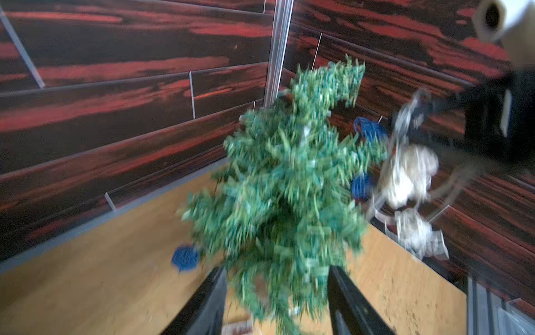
In the direction the gripper is pointing, how far off is the small tree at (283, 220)? Roughly is fine. Roughly 3 in ahead of the tips.
is it lined up with the small tree within 0.7 in or not
Reply YES or NO. NO.
